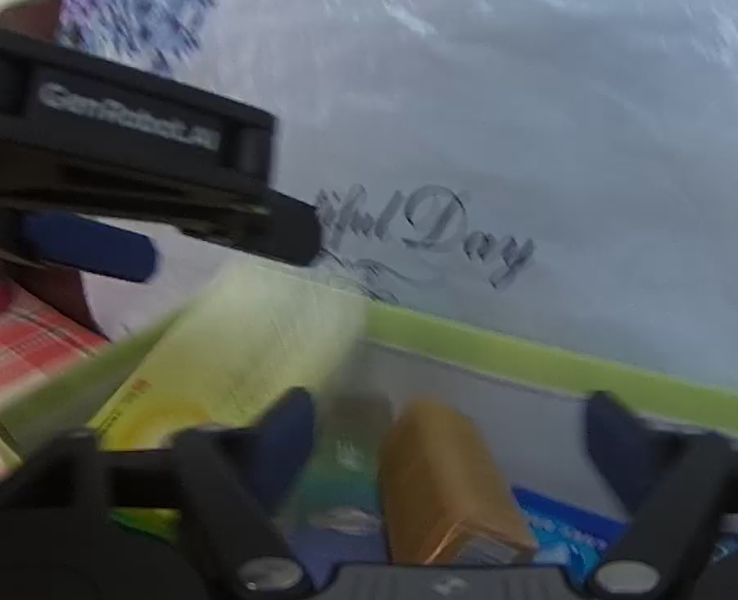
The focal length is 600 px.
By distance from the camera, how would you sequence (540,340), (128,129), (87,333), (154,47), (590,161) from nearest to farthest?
(128,129), (590,161), (540,340), (154,47), (87,333)

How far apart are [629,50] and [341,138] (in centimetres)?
12.3

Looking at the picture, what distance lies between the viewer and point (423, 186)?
9.27 inches

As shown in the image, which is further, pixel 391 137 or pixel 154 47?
pixel 154 47

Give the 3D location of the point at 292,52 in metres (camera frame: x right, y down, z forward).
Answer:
(-0.035, -0.105, 0.246)

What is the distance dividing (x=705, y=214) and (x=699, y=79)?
4.6cm

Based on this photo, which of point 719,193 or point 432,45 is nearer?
point 719,193

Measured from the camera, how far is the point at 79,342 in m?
0.414

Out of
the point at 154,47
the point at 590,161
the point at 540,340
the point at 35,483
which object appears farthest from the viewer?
the point at 154,47

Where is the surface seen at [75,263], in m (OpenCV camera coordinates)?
(-0.104, -0.011, 0.197)

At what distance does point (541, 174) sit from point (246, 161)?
0.121 meters

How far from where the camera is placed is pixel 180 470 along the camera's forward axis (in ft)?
0.272

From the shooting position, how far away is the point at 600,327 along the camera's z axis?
0.217 metres

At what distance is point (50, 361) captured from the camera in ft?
1.275

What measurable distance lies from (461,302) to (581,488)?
0.305ft

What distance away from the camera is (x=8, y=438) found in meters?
0.190

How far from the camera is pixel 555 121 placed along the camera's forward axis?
198mm

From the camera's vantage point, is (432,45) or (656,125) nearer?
(656,125)

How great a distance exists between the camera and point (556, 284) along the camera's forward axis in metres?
0.220

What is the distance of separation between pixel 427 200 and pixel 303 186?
0.206 feet

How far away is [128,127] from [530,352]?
0.172m

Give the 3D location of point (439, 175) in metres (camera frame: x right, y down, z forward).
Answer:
(0.027, -0.048, 0.230)

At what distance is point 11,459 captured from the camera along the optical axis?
179mm
